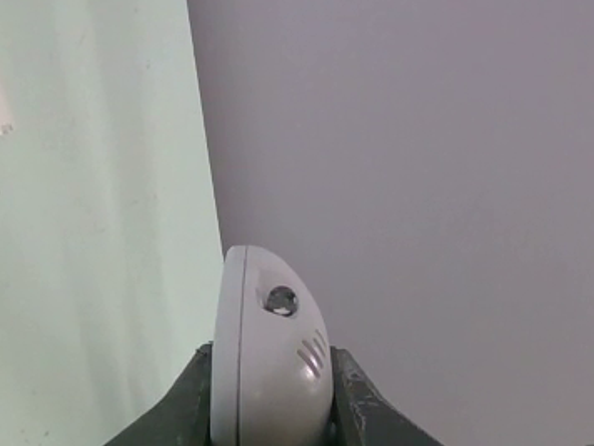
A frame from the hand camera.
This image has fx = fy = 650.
### how far away is the point at <342, 70> from the camera in this shot
Tell me briefly.
30.4 inches or so.

### Say which is nearer to the lens: the point at <397, 435> or the point at <184, 82>. Tell me briefly.
The point at <397, 435> is the nearer one.

### Between the point at <394, 20> and the point at <92, 349>, which is further from where the shot was taken? Tell me briefly.
The point at <394, 20>.

### camera to the point at <271, 207> distance pls
Tell me briefly.
Estimated at 32.4 inches.

### Compute the depth of the point at <379, 244> in camera coordinates. Tell me briefly.
The camera is 31.6 inches from the point at <379, 244>.

